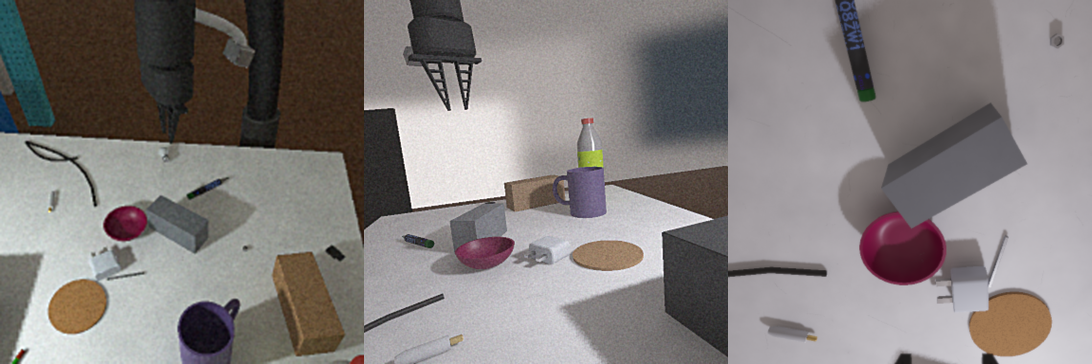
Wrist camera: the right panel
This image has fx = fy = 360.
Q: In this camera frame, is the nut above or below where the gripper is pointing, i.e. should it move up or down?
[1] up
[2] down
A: 1
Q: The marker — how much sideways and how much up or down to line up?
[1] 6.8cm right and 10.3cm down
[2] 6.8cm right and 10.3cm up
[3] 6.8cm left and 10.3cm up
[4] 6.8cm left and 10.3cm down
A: 3
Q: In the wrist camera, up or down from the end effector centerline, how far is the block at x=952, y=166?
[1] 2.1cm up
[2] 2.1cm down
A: 1
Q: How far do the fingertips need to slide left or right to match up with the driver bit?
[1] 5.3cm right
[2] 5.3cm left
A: 1
